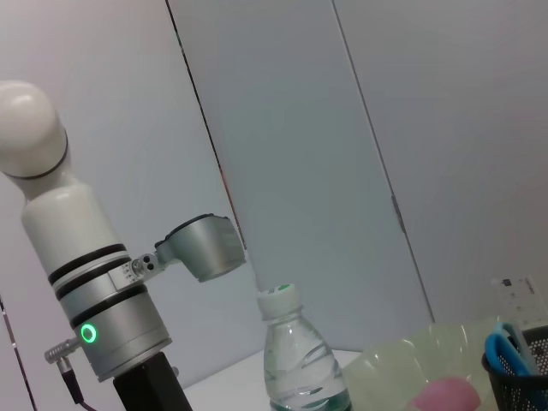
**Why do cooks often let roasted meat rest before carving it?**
Resting helps the meat keep more of its juices when it is cut.

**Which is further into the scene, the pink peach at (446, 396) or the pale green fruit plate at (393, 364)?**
the pale green fruit plate

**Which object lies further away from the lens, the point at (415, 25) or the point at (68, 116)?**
the point at (68, 116)

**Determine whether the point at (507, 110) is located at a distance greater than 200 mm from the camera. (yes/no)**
yes

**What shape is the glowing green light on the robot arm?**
It is shaped like a ring.

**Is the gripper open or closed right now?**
Can't tell from this view.

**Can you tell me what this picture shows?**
A white and silver robot arm stands near a clear plastic bottle, a pale green plate with something pink on it, and a black mesh basket, with plain pale panels behind them.

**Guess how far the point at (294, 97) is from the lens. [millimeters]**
729 mm

